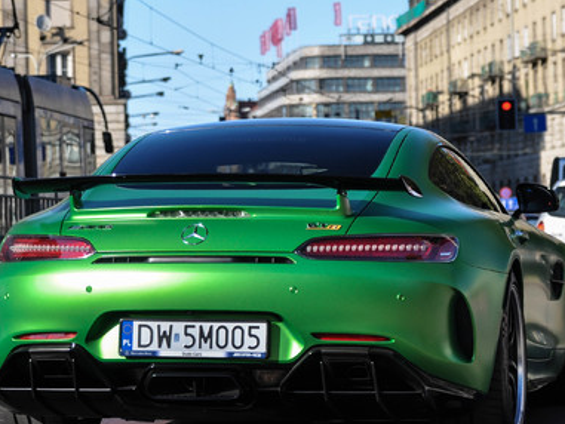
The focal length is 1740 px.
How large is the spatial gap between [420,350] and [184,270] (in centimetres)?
90

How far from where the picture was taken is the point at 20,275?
21.6ft

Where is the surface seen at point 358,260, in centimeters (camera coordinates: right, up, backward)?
(27, -17, -625)

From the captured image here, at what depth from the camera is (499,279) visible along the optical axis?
269 inches

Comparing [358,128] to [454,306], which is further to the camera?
[358,128]

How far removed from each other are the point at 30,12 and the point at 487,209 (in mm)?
74111

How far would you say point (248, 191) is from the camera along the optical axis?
6.56 metres

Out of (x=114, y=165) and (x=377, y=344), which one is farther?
(x=114, y=165)

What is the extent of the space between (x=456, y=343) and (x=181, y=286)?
103 cm

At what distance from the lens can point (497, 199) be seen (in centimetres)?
829

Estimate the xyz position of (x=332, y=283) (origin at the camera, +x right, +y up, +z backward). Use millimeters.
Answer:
(180, -257, -6197)

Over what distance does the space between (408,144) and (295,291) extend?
4.32ft

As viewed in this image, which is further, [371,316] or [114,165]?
[114,165]

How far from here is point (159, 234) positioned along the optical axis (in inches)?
251

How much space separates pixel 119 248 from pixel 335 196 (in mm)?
822

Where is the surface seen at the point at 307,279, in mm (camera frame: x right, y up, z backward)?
(90, -241, -6200)

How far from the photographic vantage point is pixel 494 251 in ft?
22.5

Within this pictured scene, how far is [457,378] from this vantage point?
21.1 feet

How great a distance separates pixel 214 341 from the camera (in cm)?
627

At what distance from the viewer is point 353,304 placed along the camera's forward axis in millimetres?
6191

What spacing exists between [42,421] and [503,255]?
1.99m
